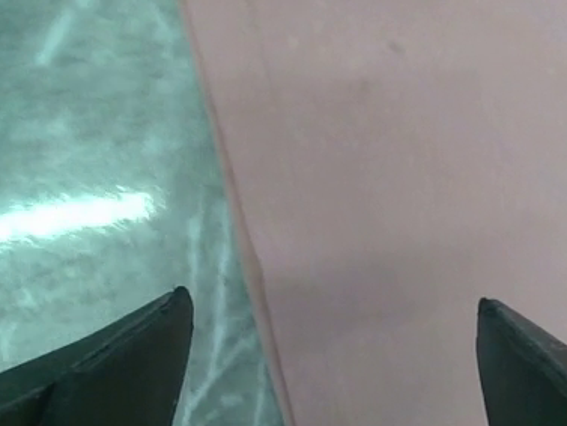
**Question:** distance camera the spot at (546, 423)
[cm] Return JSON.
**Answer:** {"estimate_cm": 8.9}

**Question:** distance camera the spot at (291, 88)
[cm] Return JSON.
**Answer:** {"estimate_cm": 26.1}

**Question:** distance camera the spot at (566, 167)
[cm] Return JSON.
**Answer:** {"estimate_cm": 28.0}

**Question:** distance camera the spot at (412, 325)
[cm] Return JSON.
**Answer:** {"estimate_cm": 26.2}

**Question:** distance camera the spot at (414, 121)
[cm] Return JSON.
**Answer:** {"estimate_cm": 26.9}

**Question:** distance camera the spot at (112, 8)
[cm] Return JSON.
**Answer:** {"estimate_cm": 25.3}

